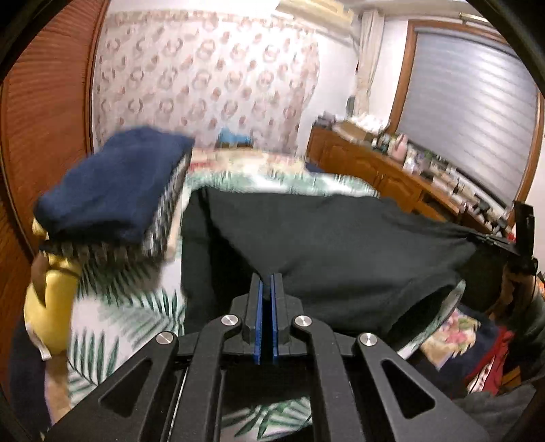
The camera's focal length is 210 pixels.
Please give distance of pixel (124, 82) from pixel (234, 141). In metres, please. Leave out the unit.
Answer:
1.291
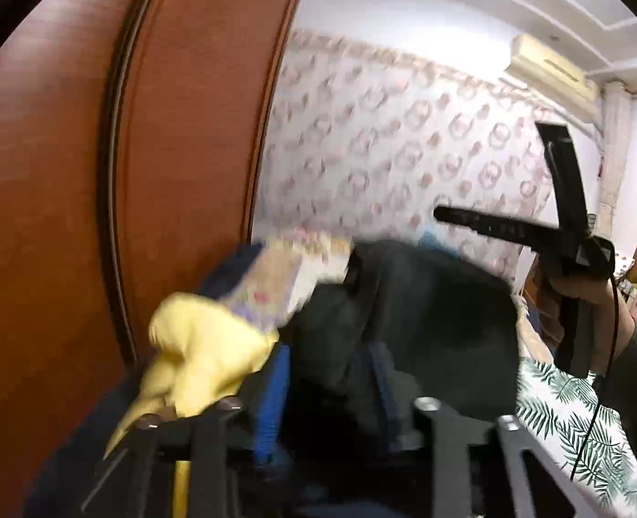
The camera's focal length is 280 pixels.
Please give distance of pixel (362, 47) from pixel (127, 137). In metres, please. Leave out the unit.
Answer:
1.832
